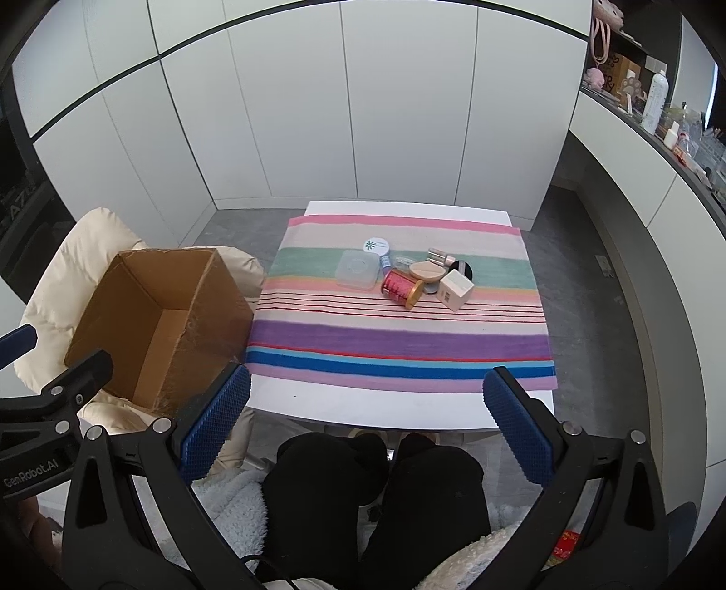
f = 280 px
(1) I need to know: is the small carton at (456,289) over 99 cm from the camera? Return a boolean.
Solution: false
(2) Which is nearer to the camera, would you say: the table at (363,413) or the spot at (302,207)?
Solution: The closer one is the table at (363,413).
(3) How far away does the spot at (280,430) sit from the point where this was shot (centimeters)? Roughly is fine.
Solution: About 81 cm.
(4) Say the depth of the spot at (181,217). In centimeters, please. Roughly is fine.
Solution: The camera is 123 cm from the spot at (181,217).
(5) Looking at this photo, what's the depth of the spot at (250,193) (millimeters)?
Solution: Roughly 1395 mm from the viewpoint.
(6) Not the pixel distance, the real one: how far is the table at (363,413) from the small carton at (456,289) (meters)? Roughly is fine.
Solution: I'd say 0.27 m.
